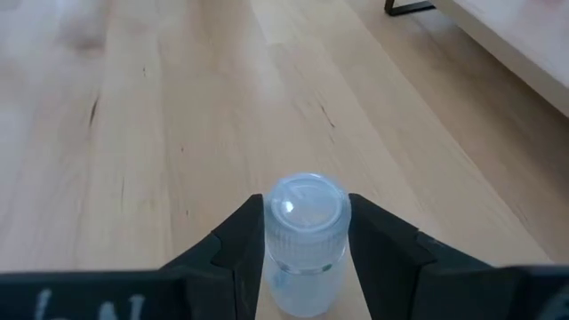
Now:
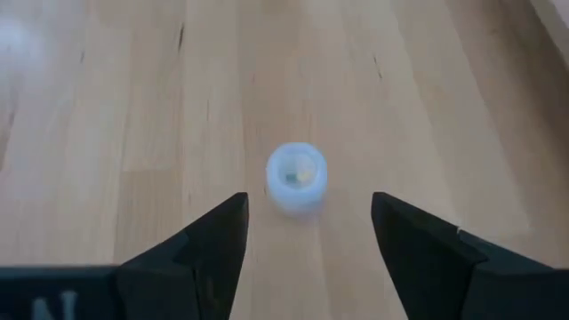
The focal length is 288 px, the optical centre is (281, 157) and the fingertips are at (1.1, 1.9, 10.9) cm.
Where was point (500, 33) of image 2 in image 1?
[444, 67]
